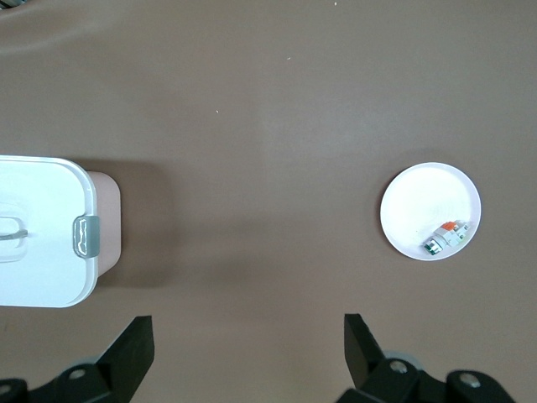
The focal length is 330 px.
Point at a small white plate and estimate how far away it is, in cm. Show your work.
Location: (431, 193)
Edges: (380, 211), (480, 211)
Span in the image = 480 - 380 = 100 px
Real span ~ 18.6 cm
Depth = focal length * real span / span in the image = 330 * 18.6 / 100 = 61.4 cm
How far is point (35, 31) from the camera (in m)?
0.625
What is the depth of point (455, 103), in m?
0.599
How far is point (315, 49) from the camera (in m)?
0.603
